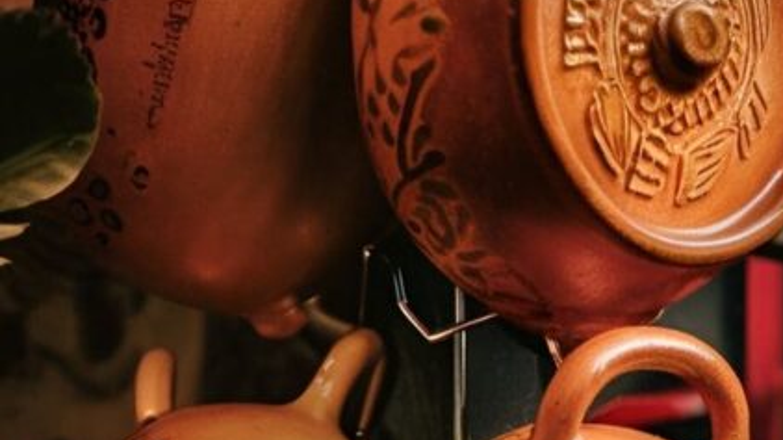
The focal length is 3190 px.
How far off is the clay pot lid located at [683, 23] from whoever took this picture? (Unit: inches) 44.5
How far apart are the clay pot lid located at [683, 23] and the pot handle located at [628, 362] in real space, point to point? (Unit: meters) 0.123
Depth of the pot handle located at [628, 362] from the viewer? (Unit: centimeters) 112.6
